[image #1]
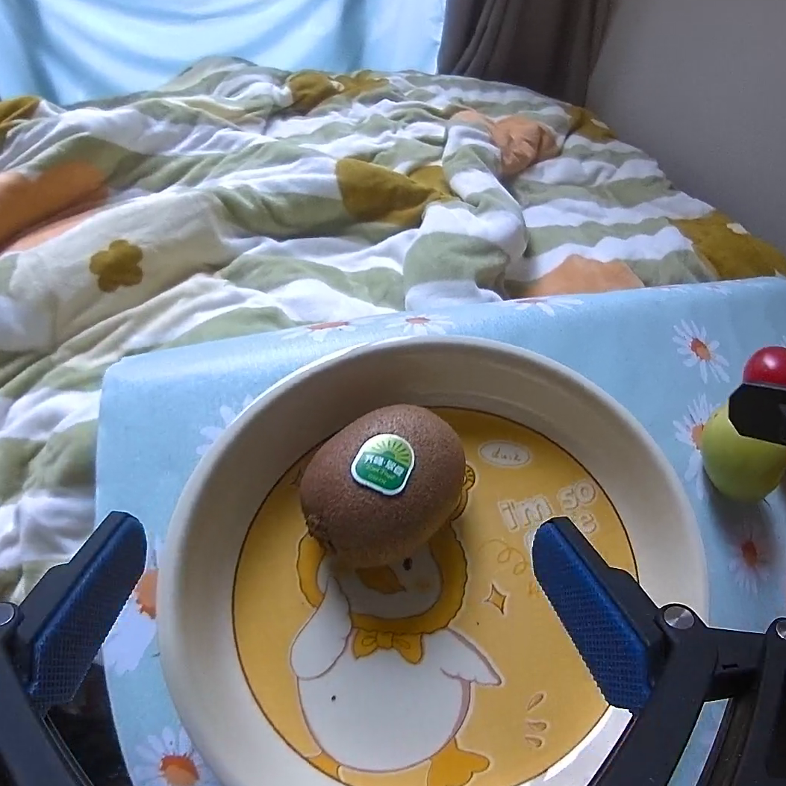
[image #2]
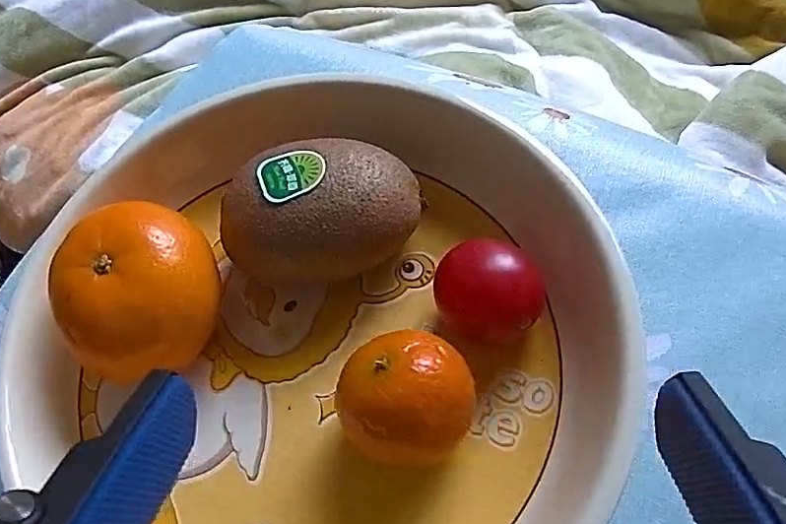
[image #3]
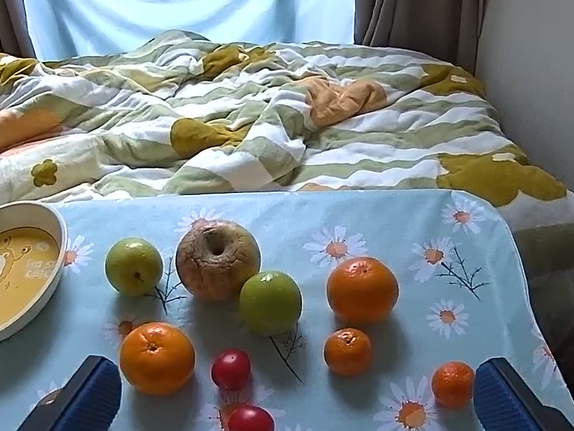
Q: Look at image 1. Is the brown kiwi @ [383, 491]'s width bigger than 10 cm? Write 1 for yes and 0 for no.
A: 0
